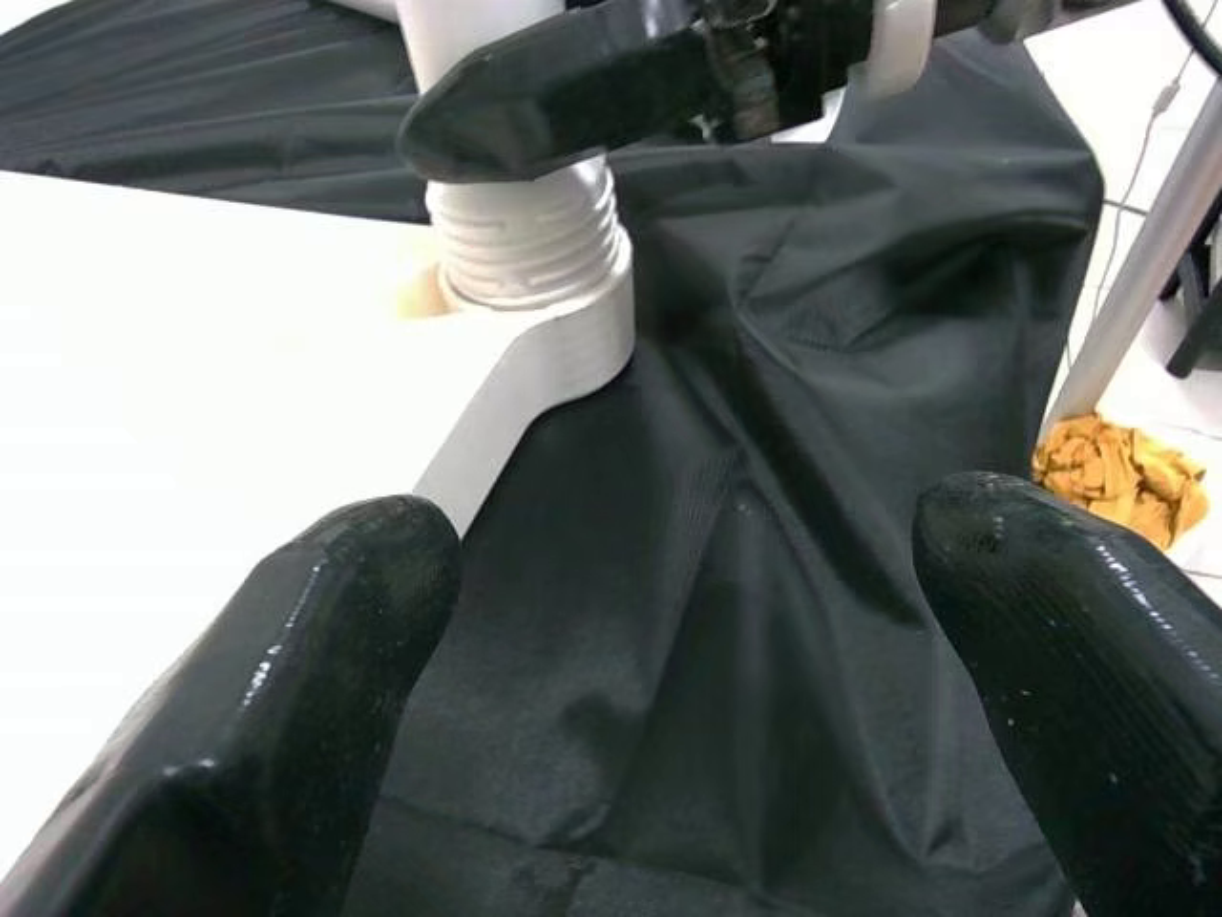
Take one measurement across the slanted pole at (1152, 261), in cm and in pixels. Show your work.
Actual span ≈ 4.4 cm
Edge pixels: (1131, 250), (1174, 272)
Span in pixels = √((1174 - 1131)² + (272 - 250)²) = 48 px
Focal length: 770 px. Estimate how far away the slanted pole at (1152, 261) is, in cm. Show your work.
Distance = focal length × actual span / span in pixels = 770 × 4.4 / 48 = 70.6 cm
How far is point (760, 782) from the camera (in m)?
0.141
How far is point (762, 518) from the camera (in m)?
0.180
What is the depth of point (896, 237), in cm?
24.3
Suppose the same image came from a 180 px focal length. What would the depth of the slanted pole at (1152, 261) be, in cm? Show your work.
Distance = focal length × actual span / span in pixels = 180 × 4.4 / 48 = 16.5 cm
